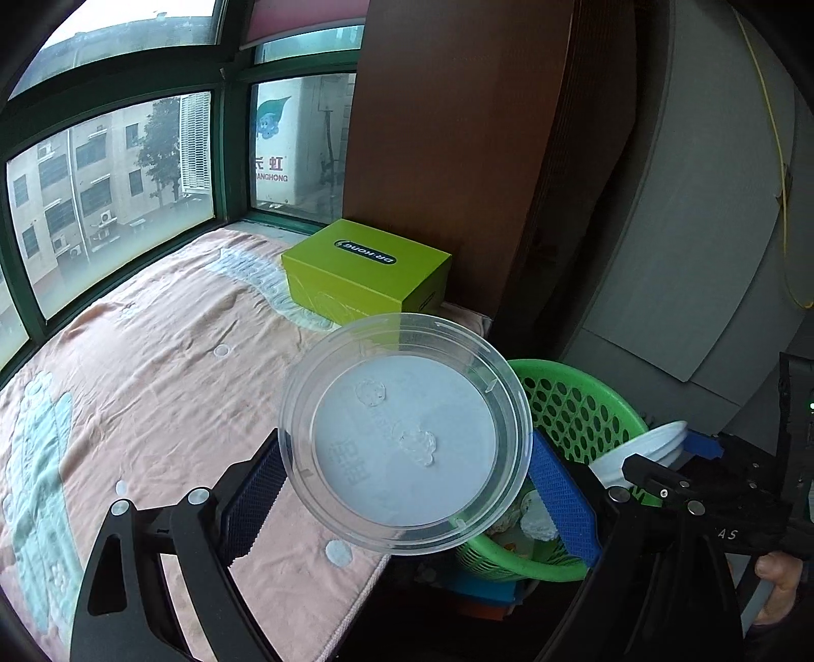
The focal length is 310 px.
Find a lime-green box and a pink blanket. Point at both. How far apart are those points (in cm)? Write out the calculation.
Lime-green box: pixel (349, 272), depth ≈ 38.4 cm
Pink blanket: pixel (159, 389), depth ≈ 30.8 cm
Gap in the image plane ≈ 28.7 cm
Depth gap = 38.4 - 30.8 = 7.6 cm
Straight-line distance = sqrt(gap in the image plane^2 + depth gap^2) = sqrt(28.7^2 + 7.6^2) = 29.7 cm
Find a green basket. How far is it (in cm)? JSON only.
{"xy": [575, 410], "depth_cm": 37.2}
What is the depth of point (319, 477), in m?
0.11
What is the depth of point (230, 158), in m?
0.61
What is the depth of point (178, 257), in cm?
55.7
